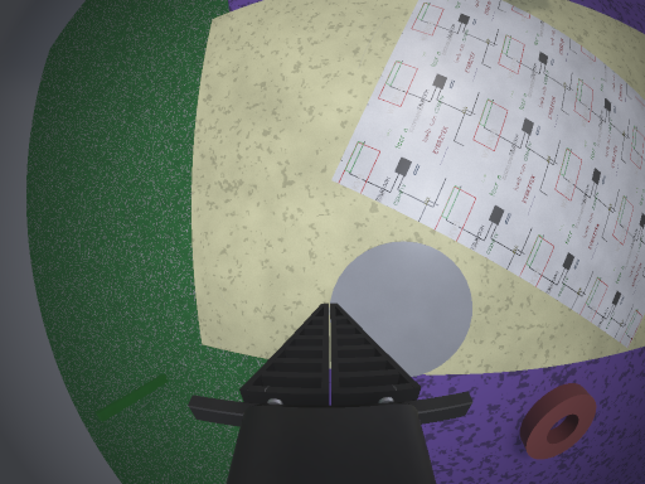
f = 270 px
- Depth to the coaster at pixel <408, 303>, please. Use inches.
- Maybe 6.5 inches.
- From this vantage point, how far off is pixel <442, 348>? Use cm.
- Maybe 16.0 centimeters.
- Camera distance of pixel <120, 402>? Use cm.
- 100.2 centimeters from the camera.
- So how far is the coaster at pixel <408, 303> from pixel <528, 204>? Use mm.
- Around 104 millimeters, point to point.
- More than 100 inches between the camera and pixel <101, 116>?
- no
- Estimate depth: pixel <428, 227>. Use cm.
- The depth is 16.2 centimeters.
